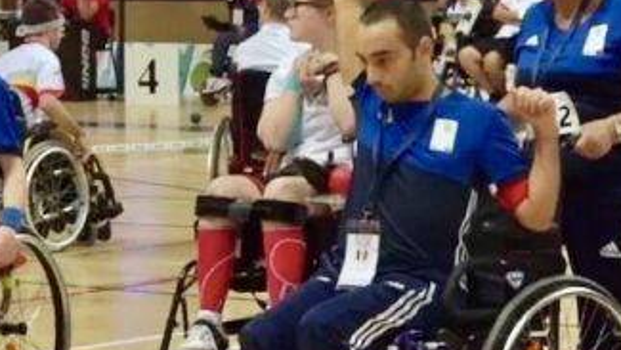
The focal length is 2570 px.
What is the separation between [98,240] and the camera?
35.9 feet

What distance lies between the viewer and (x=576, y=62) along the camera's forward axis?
5.39 meters

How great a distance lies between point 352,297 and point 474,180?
1.13 feet

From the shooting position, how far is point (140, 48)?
2249 centimetres

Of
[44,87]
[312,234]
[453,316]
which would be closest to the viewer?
[453,316]

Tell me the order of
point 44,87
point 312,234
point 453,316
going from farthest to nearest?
point 44,87, point 312,234, point 453,316

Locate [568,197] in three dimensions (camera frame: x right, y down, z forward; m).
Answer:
(0.54, 0.05, 5.38)

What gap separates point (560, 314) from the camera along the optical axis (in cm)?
511

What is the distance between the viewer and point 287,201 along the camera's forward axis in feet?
20.0

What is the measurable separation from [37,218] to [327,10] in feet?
15.3

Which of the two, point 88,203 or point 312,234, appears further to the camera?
point 88,203

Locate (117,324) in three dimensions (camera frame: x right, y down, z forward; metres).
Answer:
(-0.63, 0.49, 8.39)

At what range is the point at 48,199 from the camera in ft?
35.0

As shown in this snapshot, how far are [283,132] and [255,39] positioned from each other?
1.64 metres

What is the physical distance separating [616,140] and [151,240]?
5.98m

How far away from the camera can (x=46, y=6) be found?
10.3m

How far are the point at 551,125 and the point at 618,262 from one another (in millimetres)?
596

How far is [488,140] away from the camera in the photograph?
16.4 feet

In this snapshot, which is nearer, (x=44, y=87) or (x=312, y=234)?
(x=312, y=234)

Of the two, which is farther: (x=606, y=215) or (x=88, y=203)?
(x=88, y=203)

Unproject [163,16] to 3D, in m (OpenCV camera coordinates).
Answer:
(-1.38, -1.49, 24.06)

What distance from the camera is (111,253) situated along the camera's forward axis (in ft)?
34.7

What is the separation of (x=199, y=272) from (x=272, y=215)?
311mm
